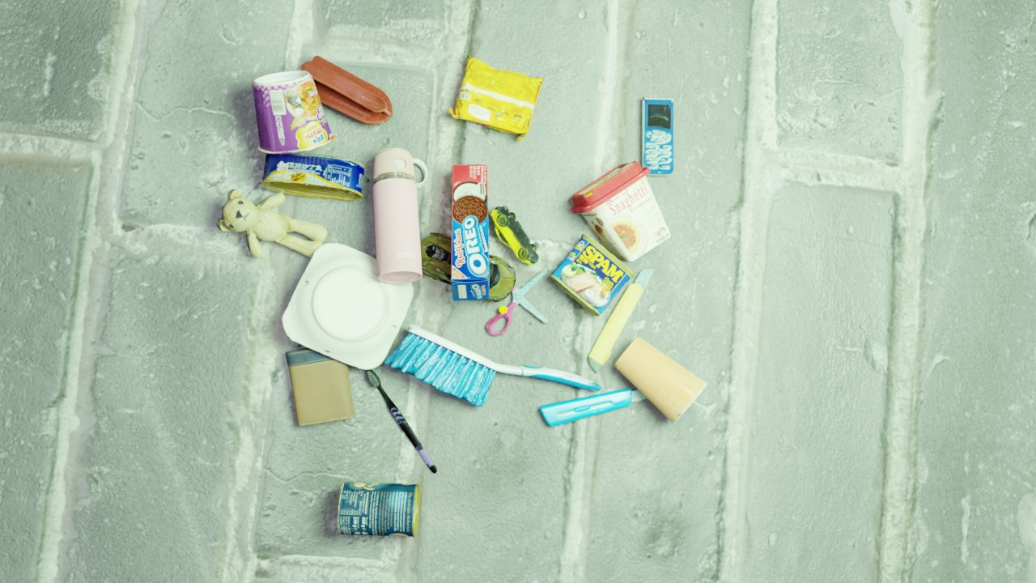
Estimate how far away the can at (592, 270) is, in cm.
113.1
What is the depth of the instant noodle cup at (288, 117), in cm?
108.1
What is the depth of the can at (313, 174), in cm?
111.0
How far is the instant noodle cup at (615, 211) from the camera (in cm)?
111.9
